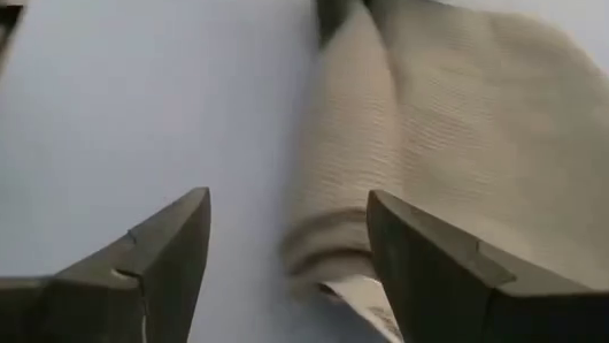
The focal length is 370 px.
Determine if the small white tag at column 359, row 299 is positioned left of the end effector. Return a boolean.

false

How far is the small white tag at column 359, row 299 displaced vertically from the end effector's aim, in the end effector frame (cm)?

4.8 cm down

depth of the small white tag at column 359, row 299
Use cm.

13.6 cm

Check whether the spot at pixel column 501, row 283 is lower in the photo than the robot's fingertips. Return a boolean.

true

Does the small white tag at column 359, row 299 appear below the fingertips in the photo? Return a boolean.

true

